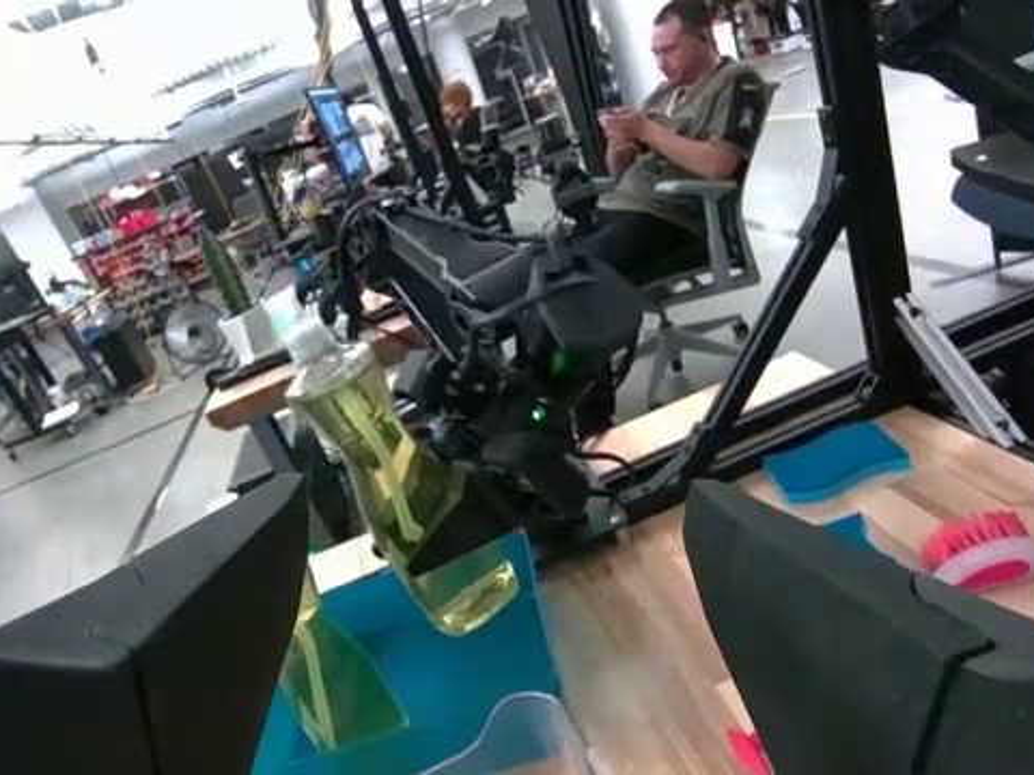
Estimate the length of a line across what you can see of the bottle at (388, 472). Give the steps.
True size ≈ 5.7 cm
Edges: (353, 494), (428, 448)
Size in pixels = √((428 - 353)² + (494 - 448)²) = 88 px
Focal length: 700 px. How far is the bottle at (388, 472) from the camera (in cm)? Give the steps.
Depth = focal length × true size / size in pixels = 700 × 5.7 / 88 = 45.3 cm
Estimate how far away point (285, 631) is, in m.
0.095
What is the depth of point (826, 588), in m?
0.074
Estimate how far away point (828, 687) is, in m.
0.074
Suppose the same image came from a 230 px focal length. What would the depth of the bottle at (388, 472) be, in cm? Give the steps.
Depth = focal length × true size / size in pixels = 230 × 5.7 / 88 = 14.9 cm
